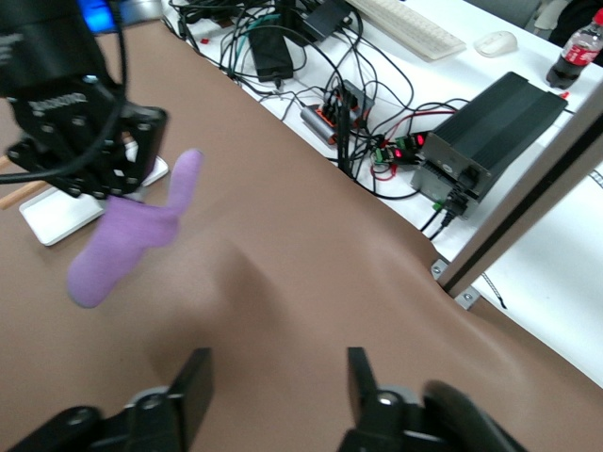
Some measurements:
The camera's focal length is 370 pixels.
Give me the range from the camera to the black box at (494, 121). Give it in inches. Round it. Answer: 23 in
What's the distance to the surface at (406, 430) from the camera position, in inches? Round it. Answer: 4 in
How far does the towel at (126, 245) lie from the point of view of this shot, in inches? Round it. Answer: 13 in
